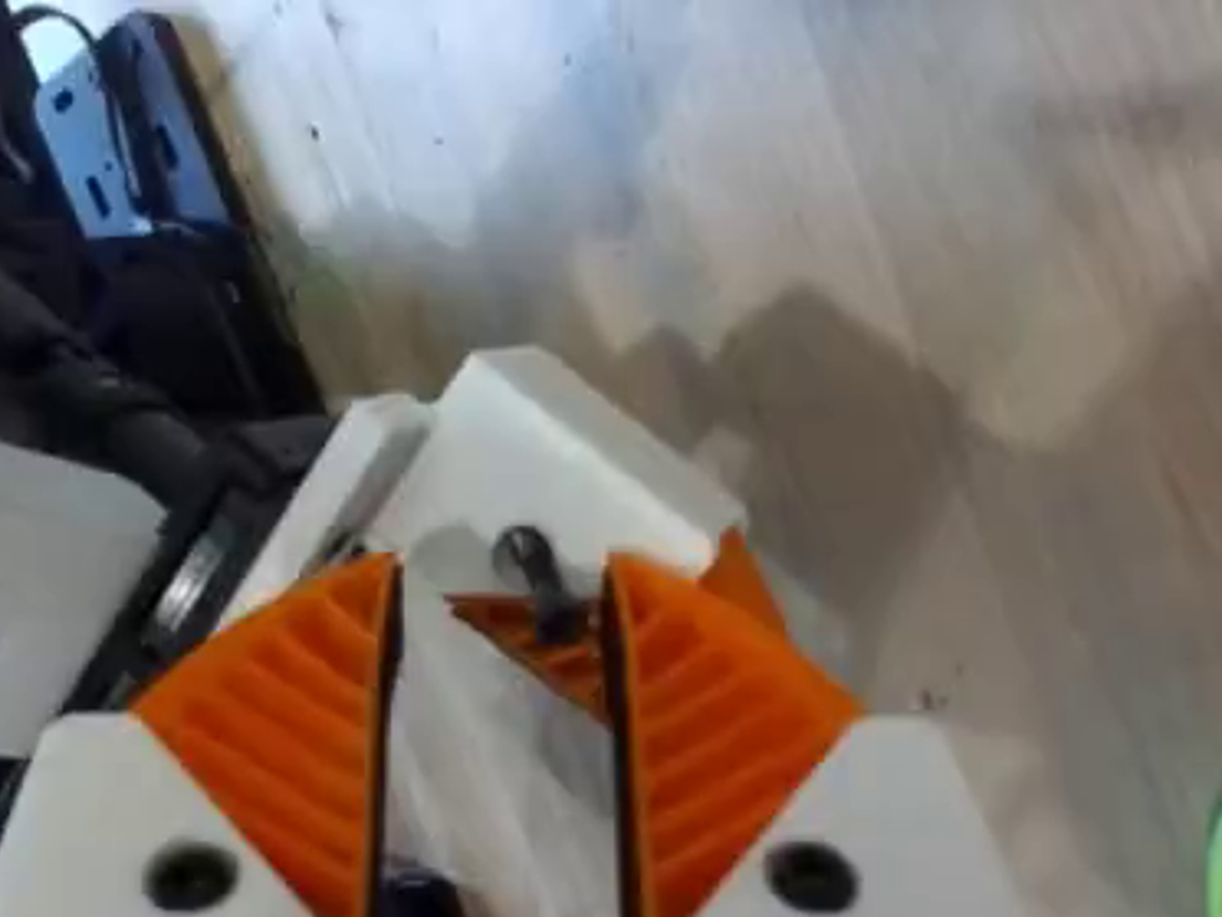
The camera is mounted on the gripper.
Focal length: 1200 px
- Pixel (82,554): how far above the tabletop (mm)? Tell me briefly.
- Its height is 200 millimeters.
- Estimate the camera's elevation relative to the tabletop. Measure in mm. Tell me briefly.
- The camera is at 337 millimeters.
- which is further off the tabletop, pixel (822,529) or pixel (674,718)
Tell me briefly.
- It's pixel (674,718).
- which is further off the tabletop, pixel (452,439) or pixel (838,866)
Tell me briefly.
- Pixel (838,866) is higher.
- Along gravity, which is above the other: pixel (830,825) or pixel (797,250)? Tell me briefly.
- Pixel (830,825) is higher.
